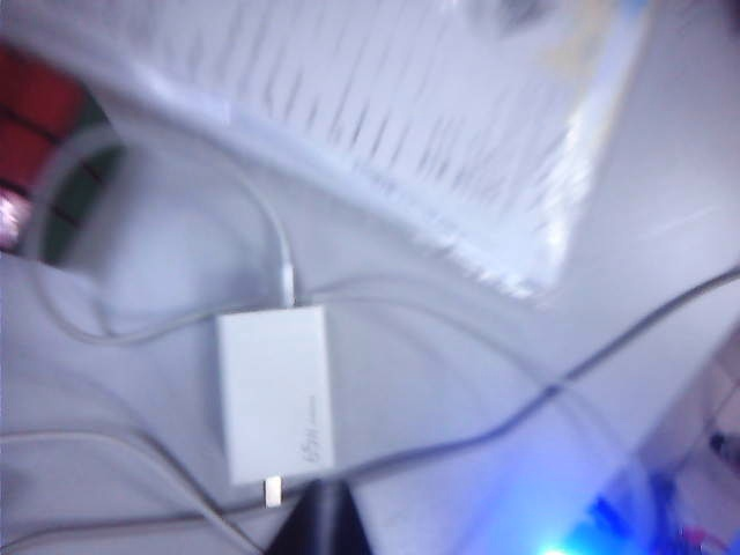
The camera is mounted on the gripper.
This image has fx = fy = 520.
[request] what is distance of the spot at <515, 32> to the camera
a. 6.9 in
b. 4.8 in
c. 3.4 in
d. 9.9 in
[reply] d
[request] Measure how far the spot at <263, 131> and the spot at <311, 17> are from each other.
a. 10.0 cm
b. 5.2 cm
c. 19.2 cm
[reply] b
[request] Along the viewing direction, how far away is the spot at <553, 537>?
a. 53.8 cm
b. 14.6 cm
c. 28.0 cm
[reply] c
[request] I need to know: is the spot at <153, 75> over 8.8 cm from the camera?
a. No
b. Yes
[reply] b
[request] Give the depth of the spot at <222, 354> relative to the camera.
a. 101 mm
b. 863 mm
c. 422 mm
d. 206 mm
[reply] d
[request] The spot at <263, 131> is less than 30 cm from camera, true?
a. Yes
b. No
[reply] a
